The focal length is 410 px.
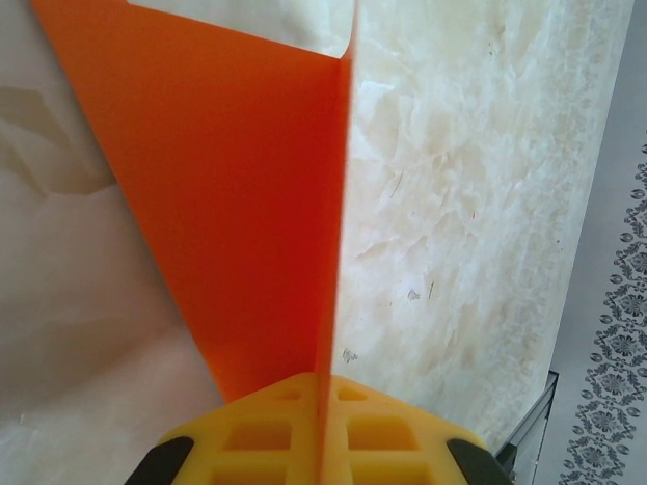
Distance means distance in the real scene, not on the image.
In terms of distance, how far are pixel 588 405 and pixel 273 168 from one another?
26.95 inches

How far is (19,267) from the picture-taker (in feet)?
0.262

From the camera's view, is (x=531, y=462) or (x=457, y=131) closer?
(x=457, y=131)

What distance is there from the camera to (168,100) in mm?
93

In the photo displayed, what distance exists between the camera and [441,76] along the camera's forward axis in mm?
188

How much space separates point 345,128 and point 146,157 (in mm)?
70

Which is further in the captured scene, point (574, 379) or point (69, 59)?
point (574, 379)

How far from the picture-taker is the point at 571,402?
2.015ft

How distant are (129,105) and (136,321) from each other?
2.03 inches

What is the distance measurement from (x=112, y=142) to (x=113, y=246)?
23 millimetres

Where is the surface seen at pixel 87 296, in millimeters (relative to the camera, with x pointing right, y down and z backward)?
(-53, 12, -91)

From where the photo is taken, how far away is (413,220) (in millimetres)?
195

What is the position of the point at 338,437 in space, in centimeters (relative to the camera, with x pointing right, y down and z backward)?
(0.2, 3.1, -6.4)

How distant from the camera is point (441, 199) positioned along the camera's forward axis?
21.2cm

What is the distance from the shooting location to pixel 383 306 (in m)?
0.191

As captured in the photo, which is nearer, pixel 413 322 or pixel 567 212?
pixel 413 322

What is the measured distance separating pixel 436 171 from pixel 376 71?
6.9 cm

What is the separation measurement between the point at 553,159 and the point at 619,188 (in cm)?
26.1

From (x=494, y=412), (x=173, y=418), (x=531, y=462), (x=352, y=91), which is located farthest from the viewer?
(x=531, y=462)

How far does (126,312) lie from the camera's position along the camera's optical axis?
9.9 centimetres

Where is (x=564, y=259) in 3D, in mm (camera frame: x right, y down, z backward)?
(285, 20, -483)

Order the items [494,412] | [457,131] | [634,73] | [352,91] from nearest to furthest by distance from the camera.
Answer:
[352,91], [457,131], [494,412], [634,73]

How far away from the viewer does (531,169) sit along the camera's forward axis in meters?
0.315
